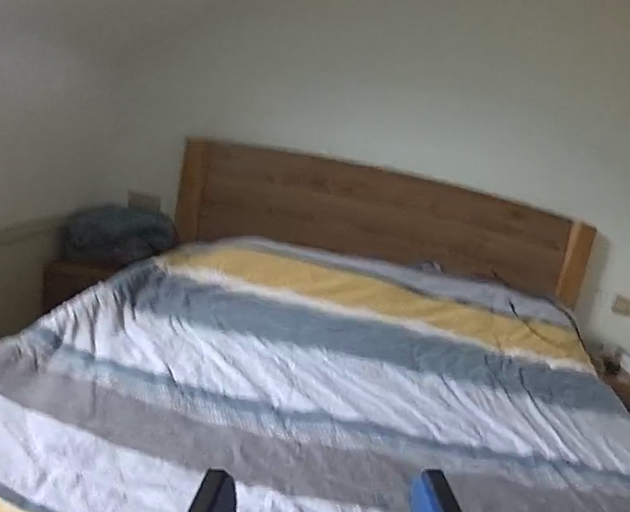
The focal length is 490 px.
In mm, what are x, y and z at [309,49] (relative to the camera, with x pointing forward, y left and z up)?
(2041, 26, 928)

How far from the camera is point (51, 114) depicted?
1710mm

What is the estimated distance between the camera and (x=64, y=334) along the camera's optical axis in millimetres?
978

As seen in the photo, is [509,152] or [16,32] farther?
[509,152]

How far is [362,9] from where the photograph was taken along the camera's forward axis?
6.538 ft

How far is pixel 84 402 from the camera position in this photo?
2.469 feet

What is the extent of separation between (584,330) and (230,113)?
193.8cm

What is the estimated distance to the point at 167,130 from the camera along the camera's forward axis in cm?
214.8

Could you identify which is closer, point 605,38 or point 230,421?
point 230,421

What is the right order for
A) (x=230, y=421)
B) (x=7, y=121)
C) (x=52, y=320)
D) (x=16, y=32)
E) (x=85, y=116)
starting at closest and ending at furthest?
(x=230, y=421) < (x=52, y=320) < (x=16, y=32) < (x=7, y=121) < (x=85, y=116)

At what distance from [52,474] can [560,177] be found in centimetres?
217.4

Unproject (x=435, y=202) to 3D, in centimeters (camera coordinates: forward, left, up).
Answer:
(202.9, -50.5, 23.6)

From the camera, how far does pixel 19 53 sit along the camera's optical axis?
1.402 m

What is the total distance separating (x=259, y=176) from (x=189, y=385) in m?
1.334

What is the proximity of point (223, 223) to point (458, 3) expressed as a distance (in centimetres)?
146.3

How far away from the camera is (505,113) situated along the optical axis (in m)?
1.994

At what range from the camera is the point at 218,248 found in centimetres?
180.5

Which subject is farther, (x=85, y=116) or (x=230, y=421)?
(x=85, y=116)

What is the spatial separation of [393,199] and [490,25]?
950mm

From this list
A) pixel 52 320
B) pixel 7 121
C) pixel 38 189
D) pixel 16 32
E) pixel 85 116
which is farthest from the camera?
pixel 85 116

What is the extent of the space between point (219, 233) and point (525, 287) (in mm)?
1372

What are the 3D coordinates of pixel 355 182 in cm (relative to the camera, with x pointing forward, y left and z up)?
(205.3, -17.0, 31.2)

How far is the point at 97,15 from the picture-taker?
177.4cm
